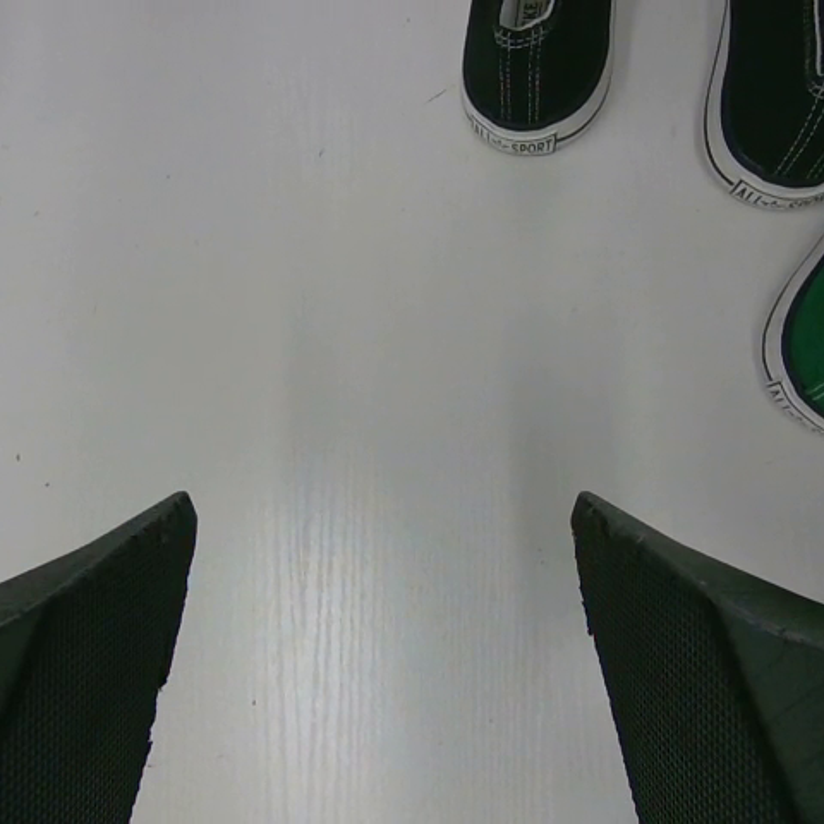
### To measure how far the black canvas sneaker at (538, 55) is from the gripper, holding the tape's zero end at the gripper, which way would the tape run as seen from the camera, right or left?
Right.

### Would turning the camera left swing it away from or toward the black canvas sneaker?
Away from.

